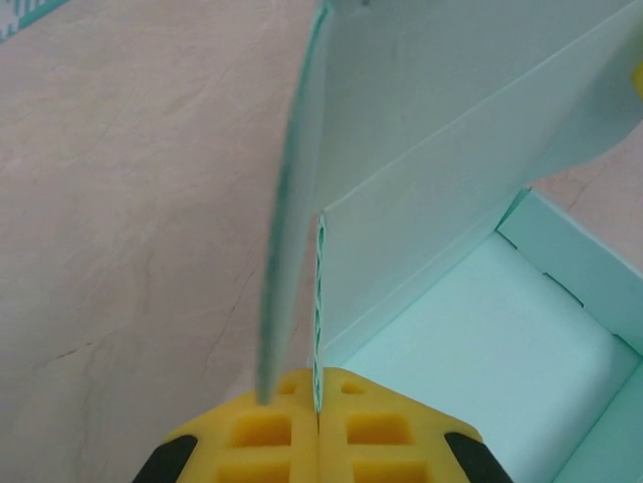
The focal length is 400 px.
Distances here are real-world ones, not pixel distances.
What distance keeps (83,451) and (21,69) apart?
0.308 metres

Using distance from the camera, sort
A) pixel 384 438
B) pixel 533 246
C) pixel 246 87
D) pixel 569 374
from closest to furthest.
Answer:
pixel 384 438, pixel 569 374, pixel 533 246, pixel 246 87

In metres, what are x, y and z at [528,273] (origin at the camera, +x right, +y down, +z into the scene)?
(0.119, 0.017, 0.218)

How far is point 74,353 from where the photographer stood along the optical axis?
8.07 inches

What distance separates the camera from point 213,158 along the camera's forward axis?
0.273m

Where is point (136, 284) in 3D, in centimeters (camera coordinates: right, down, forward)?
(-10.3, 2.4, 22.5)

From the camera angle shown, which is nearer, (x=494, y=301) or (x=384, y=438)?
(x=384, y=438)

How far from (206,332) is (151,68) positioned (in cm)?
23.5

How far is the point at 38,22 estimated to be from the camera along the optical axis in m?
0.356

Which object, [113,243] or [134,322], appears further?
[113,243]

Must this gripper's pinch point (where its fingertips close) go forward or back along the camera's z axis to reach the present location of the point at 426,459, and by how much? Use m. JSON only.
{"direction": "back", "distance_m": 0.036}

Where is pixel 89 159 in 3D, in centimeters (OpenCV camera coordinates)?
(-15.8, -5.8, 27.3)

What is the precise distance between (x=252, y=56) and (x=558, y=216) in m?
0.263

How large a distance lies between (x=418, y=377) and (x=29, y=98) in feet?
1.133

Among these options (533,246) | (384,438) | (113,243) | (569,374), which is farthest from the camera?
(113,243)

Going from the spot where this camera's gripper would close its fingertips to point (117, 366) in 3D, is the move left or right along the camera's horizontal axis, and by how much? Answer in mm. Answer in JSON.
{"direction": "left", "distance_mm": 103}

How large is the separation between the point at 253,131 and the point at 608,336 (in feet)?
0.816

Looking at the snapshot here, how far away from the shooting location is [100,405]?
19.2 centimetres

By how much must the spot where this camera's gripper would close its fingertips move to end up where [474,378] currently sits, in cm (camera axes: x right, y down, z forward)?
(7.6, 3.1, 9.7)

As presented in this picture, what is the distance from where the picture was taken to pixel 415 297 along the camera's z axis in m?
0.200

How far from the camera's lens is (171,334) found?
21.0 centimetres

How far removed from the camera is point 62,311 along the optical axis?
217 mm

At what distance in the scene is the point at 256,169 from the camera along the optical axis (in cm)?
26.7

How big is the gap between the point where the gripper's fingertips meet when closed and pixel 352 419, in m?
0.024

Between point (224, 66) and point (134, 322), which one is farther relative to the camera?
point (224, 66)

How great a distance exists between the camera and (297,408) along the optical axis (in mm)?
71

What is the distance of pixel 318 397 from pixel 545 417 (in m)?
0.158
